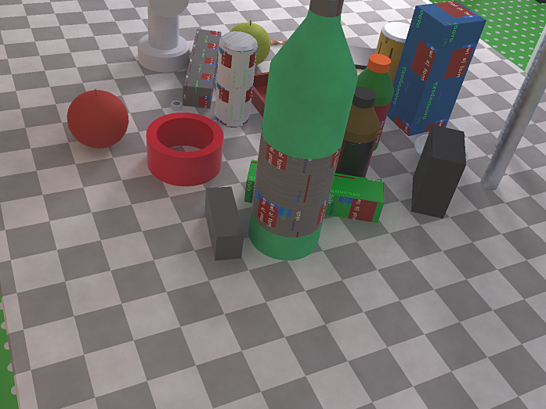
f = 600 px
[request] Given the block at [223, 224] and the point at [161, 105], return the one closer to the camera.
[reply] the block at [223, 224]
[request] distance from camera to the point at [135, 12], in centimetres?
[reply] approximately 113.9 centimetres
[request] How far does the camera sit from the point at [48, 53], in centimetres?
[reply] approximately 99.4 centimetres
